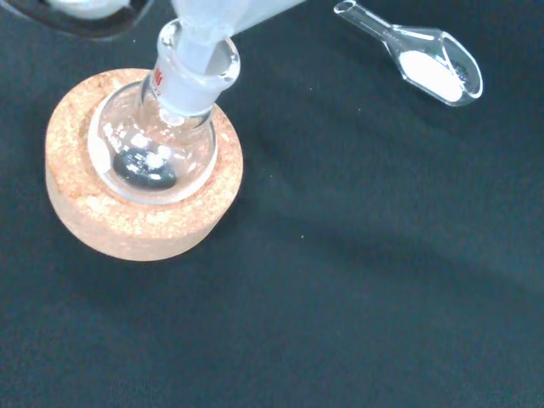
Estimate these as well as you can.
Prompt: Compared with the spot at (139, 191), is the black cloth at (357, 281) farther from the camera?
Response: yes

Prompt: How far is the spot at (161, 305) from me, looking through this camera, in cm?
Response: Around 22.0 cm.

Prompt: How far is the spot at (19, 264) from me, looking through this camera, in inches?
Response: Maybe 8.1 in.

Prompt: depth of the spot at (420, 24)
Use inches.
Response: Approximately 14.1 in.

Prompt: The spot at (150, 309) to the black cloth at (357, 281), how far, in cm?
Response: Close to 10.3 cm.

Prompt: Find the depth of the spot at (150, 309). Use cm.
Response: The depth is 21.7 cm.

